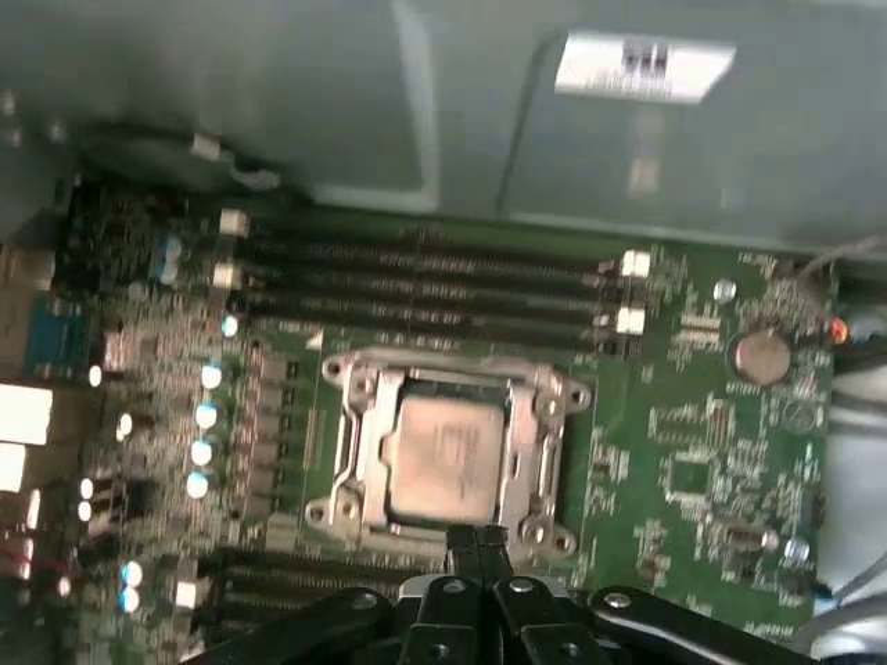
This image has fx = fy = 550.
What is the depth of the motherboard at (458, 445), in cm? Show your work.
Real size ~ 27.8 cm
Endpoints: (103, 424), (823, 467)
Size in the image = sqrt((823 - 103)**2 + (467 - 424)**2) = 721 px
Distance from the camera = focal length * real size / size in the image = 550 * 27.8 / 721 = 21.2 cm
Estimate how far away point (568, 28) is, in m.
0.095
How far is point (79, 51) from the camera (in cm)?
12.7
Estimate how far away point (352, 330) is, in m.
0.213
